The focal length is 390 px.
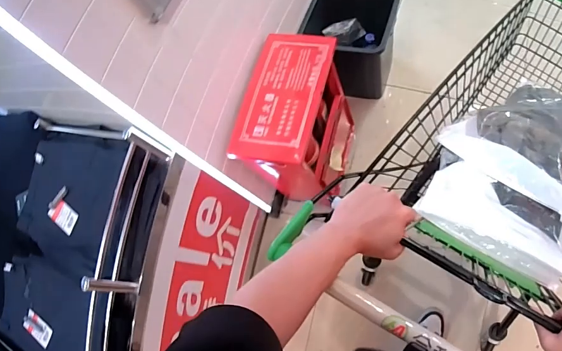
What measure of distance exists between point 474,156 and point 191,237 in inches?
26.83

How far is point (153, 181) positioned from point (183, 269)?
0.780 ft

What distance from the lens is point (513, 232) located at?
0.659 m

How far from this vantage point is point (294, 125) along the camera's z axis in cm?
94.4

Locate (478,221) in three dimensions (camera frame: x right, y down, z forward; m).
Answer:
(0.383, 0.086, 0.687)

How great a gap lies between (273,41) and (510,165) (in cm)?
68.4

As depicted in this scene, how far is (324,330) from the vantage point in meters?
1.276

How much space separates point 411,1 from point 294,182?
0.978 metres

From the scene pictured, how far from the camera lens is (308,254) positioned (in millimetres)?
444

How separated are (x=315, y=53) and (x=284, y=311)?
0.773 meters

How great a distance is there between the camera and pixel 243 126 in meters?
0.984

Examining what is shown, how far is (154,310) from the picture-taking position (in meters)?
0.801

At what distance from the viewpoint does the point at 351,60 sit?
4.320 ft

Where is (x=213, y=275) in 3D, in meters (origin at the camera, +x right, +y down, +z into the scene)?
(-0.196, 0.265, 1.047)

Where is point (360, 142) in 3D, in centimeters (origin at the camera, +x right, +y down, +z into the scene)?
(28.8, -12.4, 141.5)

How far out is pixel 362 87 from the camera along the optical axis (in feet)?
4.476

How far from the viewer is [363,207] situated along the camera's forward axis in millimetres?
487
